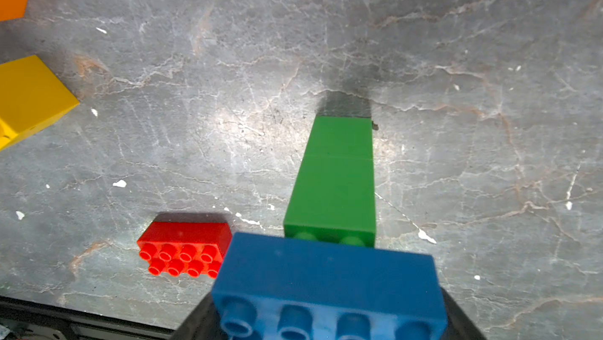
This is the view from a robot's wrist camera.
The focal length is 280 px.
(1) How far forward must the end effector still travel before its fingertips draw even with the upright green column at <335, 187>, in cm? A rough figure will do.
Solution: 3
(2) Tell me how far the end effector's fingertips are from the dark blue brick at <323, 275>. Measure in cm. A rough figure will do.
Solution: 2
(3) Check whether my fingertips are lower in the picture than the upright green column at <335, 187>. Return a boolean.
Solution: True
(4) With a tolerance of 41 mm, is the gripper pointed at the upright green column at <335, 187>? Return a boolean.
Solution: True
